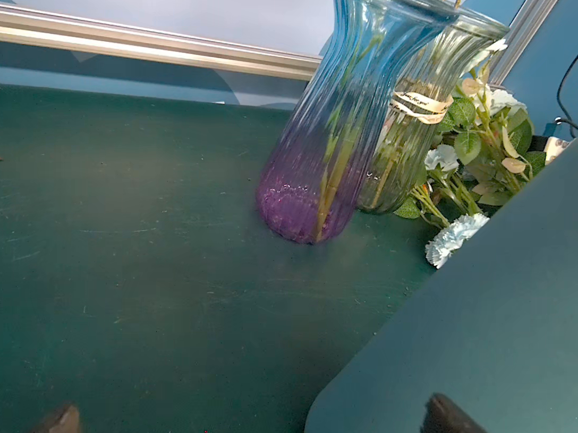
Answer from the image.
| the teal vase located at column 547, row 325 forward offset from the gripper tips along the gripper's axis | 15 mm |
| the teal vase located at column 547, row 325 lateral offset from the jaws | 87 mm right |
